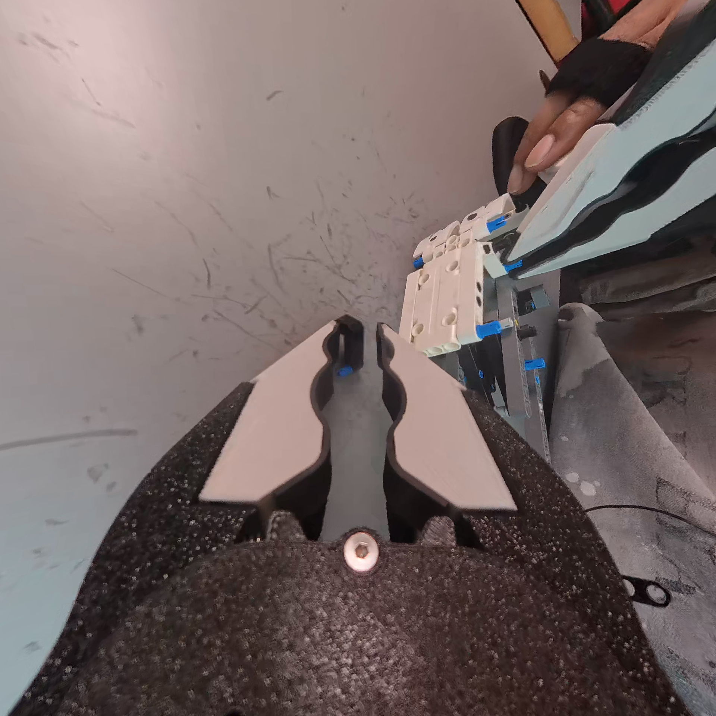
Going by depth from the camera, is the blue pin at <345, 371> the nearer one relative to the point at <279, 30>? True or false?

true

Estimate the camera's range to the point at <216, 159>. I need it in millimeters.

~151 mm

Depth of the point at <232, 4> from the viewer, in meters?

~0.172 m

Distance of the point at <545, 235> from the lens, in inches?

~5.9 in

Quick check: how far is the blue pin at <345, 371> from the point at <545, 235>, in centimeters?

~12.3 cm

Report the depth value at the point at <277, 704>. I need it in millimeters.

~37 mm

